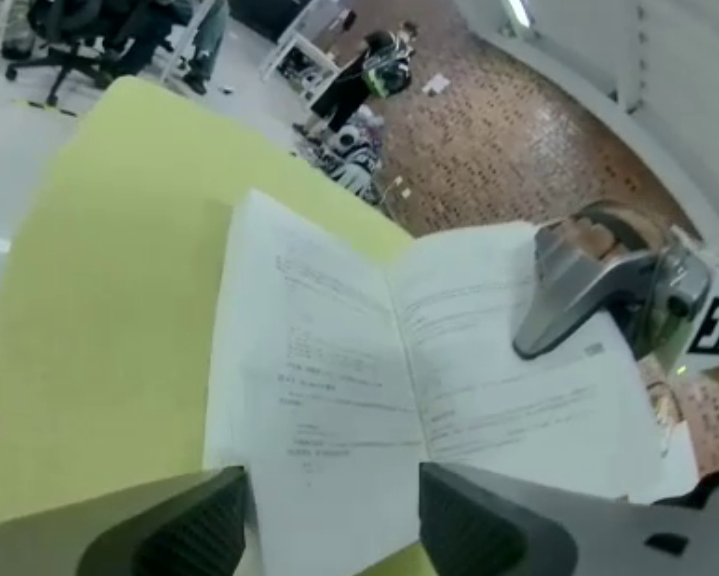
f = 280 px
depth margin pixel <461, 114> over pixel <336, 176> - 0.9 m
pixel <474, 220> distance from viewpoint - 2.8 m
sensor-to-pixel <306, 68> distance - 4.5 m
estimated depth of pixel <211, 90> - 2.0 m
camera-to-pixel <406, 137> distance - 3.6 m
pixel <507, 131> depth - 2.8 m
